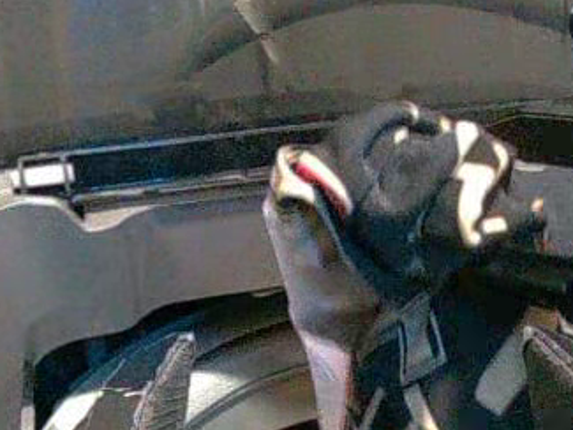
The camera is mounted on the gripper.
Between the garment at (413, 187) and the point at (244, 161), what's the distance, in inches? about 9.3 inches
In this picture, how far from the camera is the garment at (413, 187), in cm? about 21.4 centimetres
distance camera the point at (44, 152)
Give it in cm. about 41.4 centimetres
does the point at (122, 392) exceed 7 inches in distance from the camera no
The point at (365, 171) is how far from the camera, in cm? about 22.1 centimetres
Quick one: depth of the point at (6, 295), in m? about 0.358 metres
